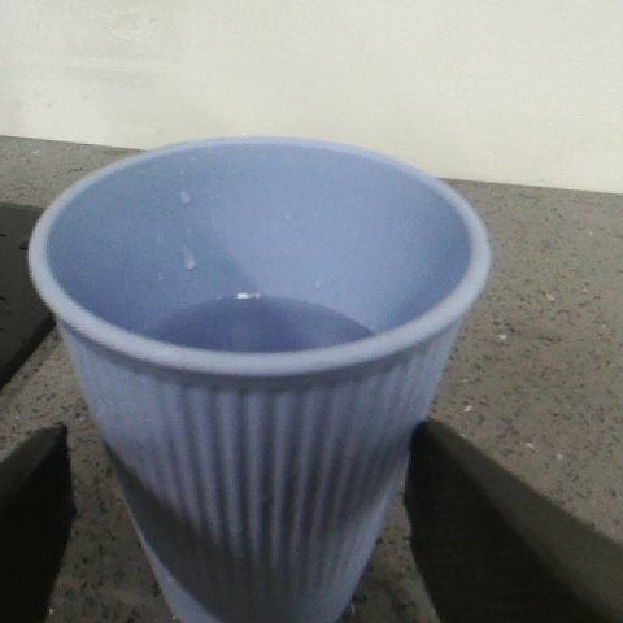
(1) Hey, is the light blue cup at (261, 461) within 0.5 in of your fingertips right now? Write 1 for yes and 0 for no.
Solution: 0
